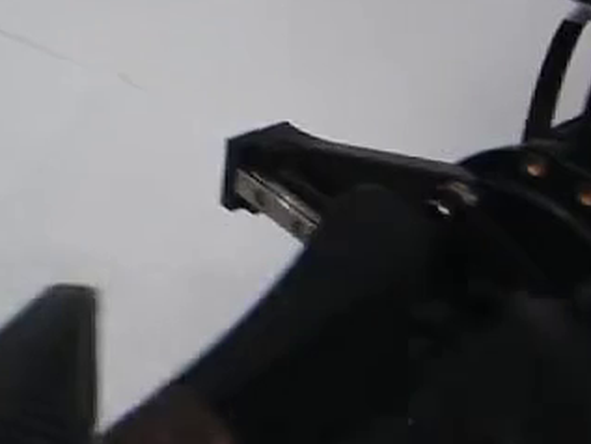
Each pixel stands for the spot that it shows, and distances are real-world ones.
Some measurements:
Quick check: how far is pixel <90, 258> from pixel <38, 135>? 11.9 centimetres.
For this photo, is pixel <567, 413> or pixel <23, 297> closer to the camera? Pixel <567, 413>.
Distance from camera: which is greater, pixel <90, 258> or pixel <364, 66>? Pixel <364, 66>.
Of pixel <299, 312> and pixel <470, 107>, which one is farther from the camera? Pixel <470, 107>.
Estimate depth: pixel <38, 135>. 60.2 centimetres.
